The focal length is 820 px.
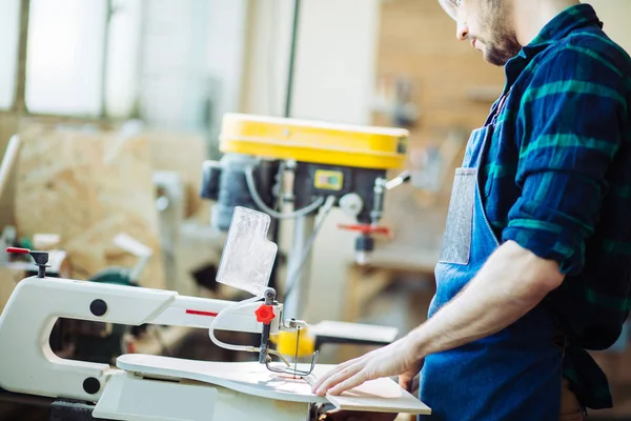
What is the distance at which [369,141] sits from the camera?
2.41 m

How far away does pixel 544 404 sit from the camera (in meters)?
1.34

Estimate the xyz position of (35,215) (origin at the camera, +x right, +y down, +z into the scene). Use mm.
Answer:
(-939, 16, 2736)

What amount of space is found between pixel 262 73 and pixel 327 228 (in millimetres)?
1124

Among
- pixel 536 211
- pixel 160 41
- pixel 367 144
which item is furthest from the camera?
pixel 160 41

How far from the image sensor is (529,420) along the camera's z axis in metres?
1.33

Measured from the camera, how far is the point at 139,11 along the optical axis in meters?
4.48

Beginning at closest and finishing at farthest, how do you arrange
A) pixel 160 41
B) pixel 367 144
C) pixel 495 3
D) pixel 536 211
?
pixel 536 211 < pixel 495 3 < pixel 367 144 < pixel 160 41

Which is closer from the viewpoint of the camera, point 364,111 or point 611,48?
point 611,48

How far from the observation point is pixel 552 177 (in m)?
1.17

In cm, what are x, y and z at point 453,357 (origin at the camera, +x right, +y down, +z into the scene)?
(23, 25, 138)

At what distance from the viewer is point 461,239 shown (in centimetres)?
143

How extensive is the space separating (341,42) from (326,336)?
326cm

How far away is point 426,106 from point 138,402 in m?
4.02

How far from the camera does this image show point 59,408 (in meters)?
1.43

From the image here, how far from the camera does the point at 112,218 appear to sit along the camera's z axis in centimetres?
298

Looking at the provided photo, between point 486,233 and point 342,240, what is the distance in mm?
3845

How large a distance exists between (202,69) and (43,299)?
3.85 m

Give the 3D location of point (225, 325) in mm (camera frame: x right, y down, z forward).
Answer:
(-164, 210, 1486)

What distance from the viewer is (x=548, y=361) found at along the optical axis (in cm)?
135

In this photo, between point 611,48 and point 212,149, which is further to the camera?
point 212,149

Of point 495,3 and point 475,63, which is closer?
point 495,3

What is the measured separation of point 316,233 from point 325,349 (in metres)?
2.11
